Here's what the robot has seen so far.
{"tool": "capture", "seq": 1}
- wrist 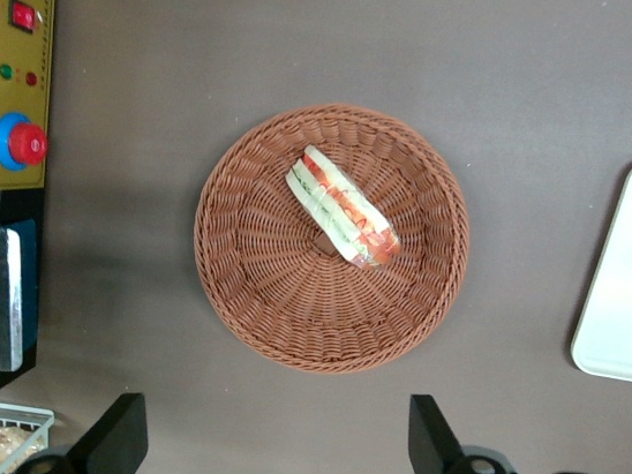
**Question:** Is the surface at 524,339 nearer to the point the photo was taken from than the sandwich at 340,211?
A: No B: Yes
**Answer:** A

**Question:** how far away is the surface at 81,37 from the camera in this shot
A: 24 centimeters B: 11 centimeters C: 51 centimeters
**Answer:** C

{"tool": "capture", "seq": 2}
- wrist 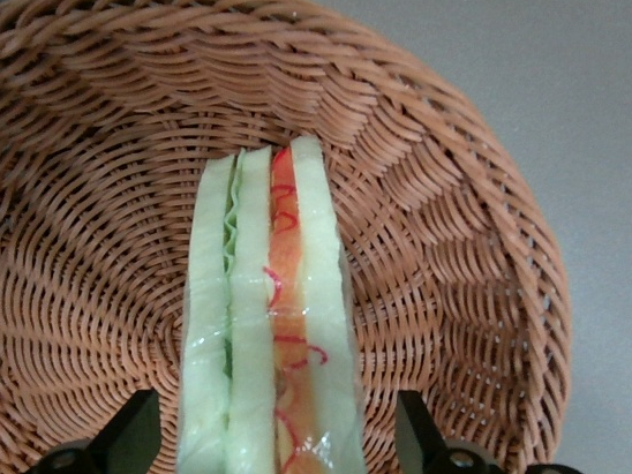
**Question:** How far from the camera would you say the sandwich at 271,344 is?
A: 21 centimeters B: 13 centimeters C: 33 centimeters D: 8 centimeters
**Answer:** B

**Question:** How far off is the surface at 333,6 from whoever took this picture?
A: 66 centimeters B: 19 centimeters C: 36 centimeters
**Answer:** B

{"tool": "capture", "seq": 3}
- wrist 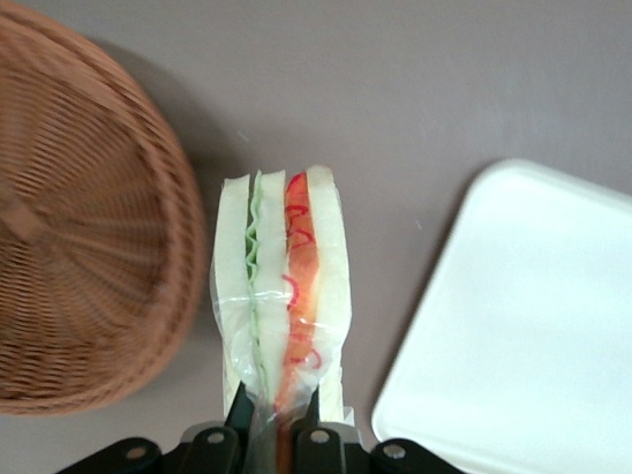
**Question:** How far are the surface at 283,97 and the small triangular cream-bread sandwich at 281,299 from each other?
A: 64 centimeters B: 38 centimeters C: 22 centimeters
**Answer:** C

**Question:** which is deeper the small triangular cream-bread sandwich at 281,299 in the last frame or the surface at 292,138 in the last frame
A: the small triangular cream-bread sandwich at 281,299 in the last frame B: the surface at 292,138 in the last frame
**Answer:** B

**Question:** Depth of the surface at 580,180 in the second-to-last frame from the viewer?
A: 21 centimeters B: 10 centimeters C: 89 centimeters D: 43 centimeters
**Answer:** A

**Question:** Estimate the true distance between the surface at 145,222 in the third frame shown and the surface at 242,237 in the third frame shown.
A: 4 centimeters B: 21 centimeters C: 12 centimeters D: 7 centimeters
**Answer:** B

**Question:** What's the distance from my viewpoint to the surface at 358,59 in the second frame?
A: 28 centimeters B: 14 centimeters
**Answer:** B

